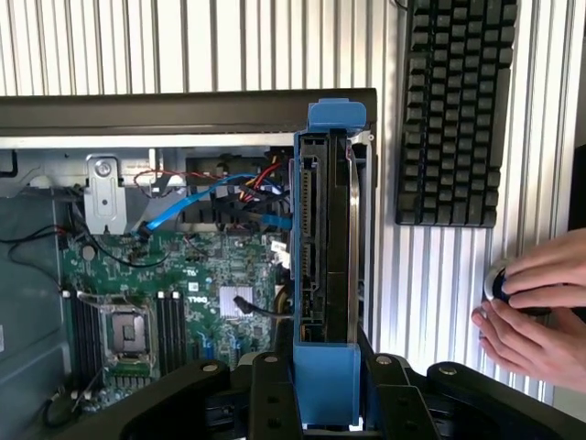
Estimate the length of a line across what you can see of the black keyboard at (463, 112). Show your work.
Actual size ≈ 12.0 cm
Edges: (404, 109), (505, 115)
Size in the image = sqrt((505 - 404)^2 + (115 - 109)^2) = 101 px
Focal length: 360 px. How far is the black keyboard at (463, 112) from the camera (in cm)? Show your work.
Distance from the camera = focal length * actual size / size in the image = 360 * 12.0 / 101 = 42.8 cm
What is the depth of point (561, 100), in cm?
44.9
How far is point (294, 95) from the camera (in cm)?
30.7
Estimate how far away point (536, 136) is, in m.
0.456
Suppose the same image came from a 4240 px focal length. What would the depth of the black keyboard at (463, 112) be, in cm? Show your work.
Distance from the camera = focal length * actual size / size in the image = 4240 * 12.0 / 101 = 503.8 cm
